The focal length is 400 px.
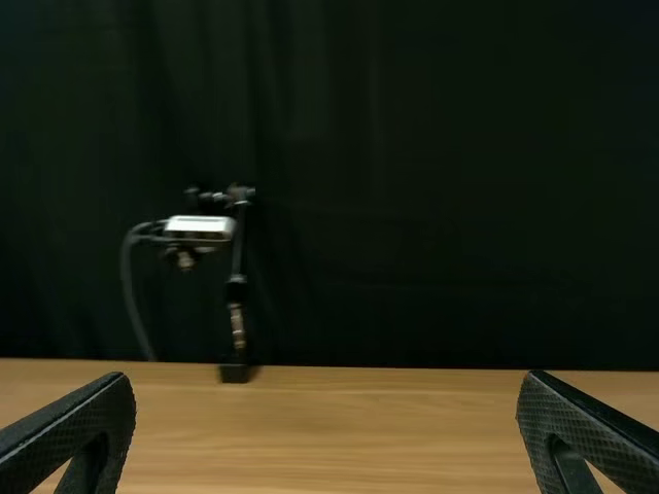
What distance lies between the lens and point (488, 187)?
2.107 ft

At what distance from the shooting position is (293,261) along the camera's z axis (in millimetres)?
727

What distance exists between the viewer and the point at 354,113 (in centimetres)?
63.1

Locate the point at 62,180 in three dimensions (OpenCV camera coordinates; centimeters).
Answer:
(-46.2, -12.1, 70.1)

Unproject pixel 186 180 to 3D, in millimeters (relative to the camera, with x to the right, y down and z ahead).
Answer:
(-235, -118, 689)

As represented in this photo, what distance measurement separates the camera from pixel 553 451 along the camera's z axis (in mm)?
81

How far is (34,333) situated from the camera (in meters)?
0.82

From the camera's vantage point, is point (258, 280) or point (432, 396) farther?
point (258, 280)

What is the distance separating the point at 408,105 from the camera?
0.62m

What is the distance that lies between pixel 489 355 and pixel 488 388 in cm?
17.1

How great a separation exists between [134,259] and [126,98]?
28.4cm

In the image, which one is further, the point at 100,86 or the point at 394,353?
the point at 394,353

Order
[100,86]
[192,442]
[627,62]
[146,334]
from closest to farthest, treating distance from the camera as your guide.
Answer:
[192,442], [627,62], [100,86], [146,334]

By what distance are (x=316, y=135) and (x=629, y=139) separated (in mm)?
476

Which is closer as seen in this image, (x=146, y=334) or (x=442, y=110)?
(x=442, y=110)

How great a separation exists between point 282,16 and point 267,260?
1.304ft

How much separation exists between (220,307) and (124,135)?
1.137 feet

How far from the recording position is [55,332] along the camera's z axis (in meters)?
0.81

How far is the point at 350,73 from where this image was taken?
0.61 meters

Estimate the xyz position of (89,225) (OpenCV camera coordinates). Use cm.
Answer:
(-42.7, -4.2, 72.4)

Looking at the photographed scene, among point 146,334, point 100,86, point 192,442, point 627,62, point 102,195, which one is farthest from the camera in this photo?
point 146,334

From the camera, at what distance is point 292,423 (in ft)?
1.77

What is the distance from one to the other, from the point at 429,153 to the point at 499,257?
0.22m
